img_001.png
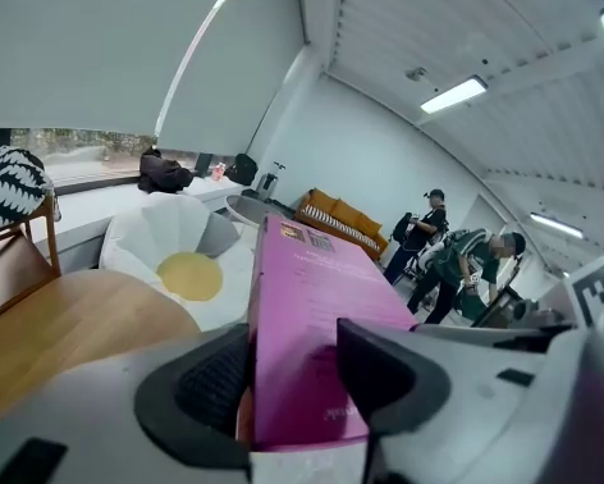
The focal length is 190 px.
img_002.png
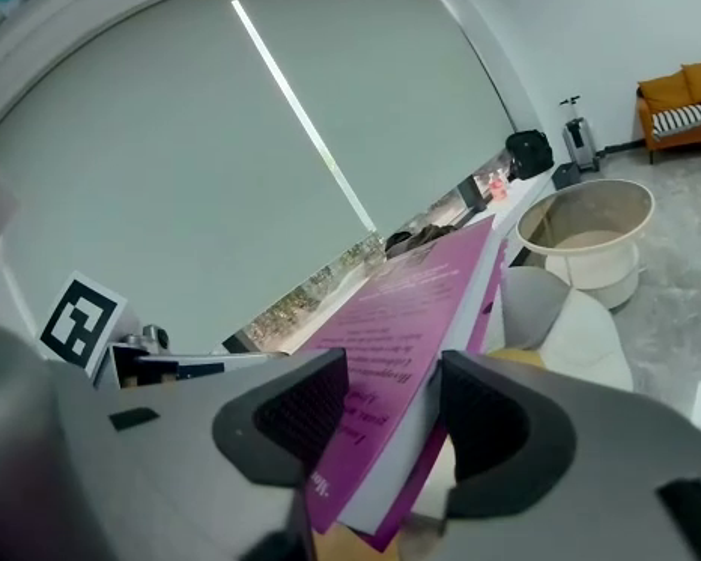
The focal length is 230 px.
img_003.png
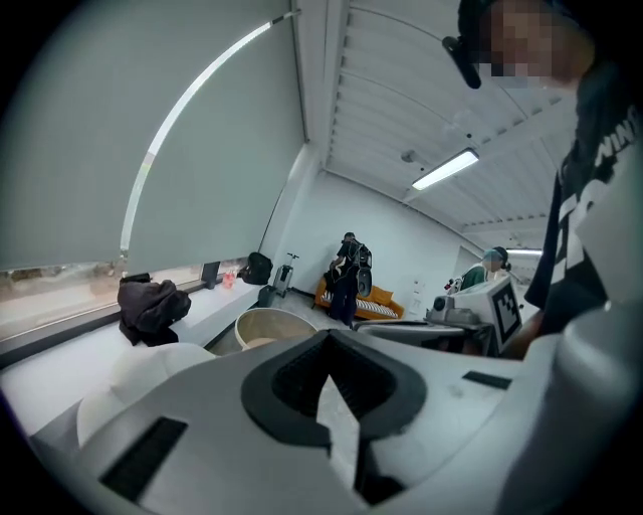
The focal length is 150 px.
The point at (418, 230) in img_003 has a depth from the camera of 3.134 m.
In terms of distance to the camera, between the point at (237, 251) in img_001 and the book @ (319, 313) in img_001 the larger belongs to the point at (237, 251) in img_001.
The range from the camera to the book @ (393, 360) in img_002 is 0.120 m.
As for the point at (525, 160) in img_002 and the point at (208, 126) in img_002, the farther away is the point at (525, 160) in img_002.
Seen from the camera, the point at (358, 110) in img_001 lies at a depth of 3.018 m.
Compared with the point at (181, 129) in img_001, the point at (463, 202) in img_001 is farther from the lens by 2.379 m.
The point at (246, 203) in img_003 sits 1.280 m from the camera.
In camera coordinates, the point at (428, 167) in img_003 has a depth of 1.930 m.
